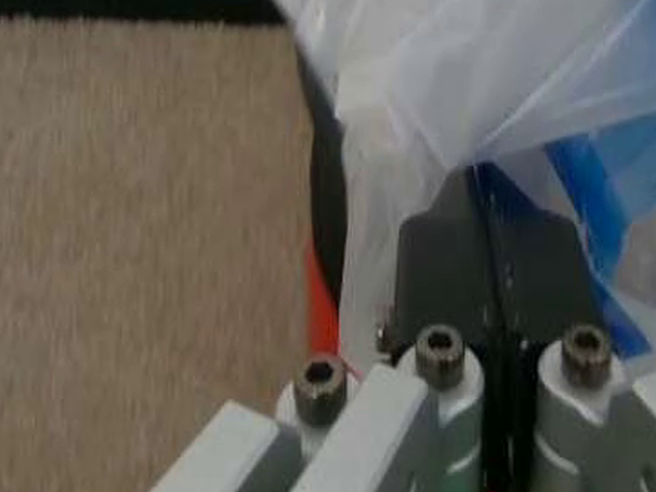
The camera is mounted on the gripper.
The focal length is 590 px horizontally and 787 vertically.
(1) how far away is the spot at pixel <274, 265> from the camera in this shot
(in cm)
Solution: 48.2cm
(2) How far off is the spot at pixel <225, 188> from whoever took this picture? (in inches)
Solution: 19.8in
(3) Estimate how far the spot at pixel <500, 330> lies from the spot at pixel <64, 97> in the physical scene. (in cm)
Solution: 49.3cm
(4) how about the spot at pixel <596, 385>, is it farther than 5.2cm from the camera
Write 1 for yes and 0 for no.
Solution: 1
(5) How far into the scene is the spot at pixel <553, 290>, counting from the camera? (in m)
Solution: 0.099m
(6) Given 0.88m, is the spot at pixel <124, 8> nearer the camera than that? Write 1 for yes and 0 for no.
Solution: 1
